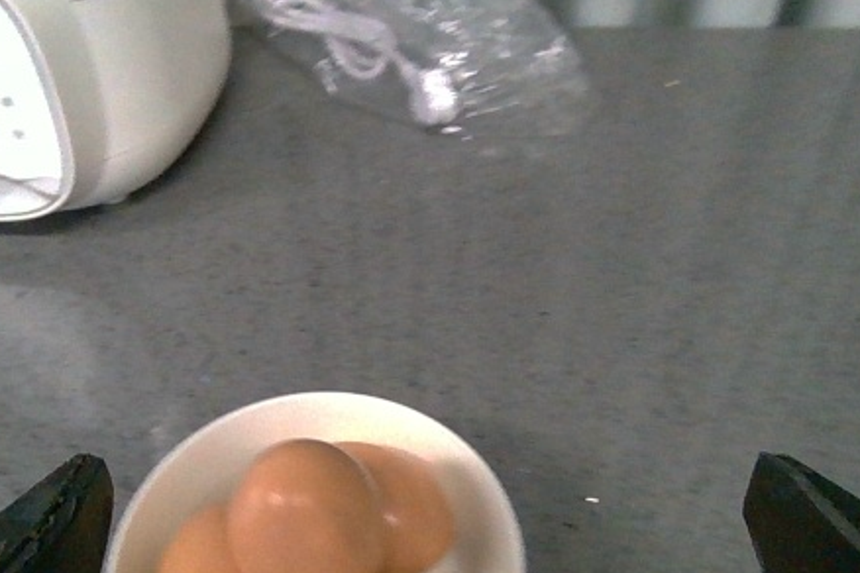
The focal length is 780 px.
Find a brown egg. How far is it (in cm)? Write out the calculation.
Pixel: (305, 517)
Endpoints: (228, 526), (381, 526)
Span in the image = 381 - 228 = 153 px
Real span ≈ 4.0 cm
Depth = focal length * real span / span in the image = 780 * 4.0 / 153 = 20.4 cm
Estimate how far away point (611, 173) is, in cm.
43.3
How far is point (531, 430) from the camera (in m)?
0.31
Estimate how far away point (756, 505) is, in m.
0.10
